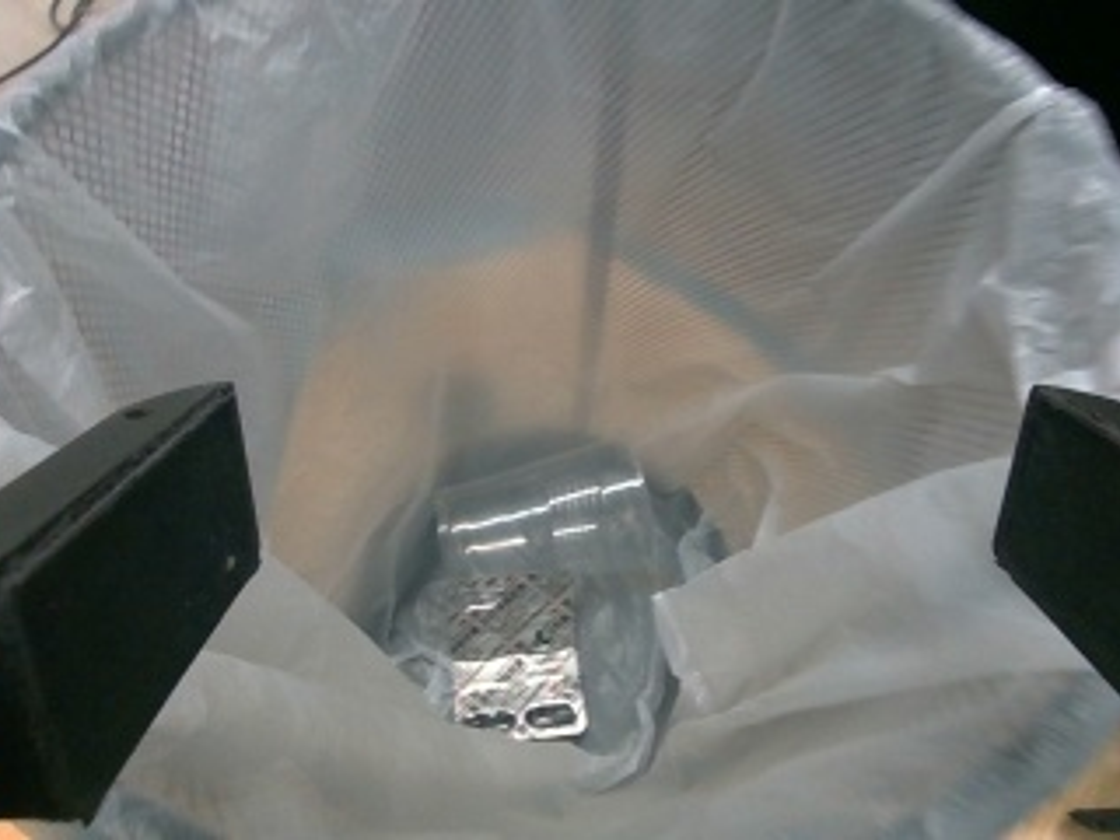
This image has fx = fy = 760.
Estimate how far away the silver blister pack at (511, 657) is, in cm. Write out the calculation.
True span ≈ 5.7 cm
Opposite edges: (451, 664), (576, 651)
Span in pixels = √((576 - 451)² + (664 - 651)²) = 126 px
Distance = focal length · true span / span in pixels = 760 · 5.7 / 126 = 34.4 cm
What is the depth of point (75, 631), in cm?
6.3
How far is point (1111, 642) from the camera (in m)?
0.08
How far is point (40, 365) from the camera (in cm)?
15.0
